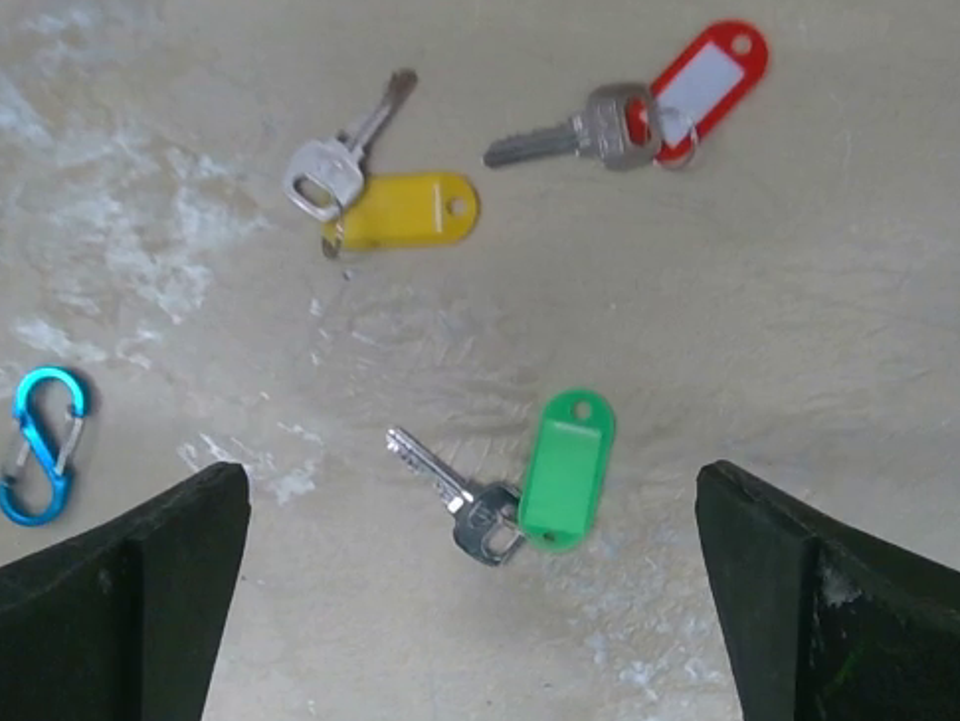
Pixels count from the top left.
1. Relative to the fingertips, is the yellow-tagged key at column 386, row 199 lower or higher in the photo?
higher
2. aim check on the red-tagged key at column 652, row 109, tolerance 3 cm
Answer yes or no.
no
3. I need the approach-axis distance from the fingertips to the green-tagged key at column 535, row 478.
roughly 4.6 cm
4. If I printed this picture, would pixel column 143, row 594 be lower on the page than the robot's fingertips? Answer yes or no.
yes
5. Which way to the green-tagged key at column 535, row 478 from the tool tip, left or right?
right
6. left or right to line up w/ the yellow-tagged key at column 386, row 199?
left
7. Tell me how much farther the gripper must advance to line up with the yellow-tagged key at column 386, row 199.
roughly 11.3 cm
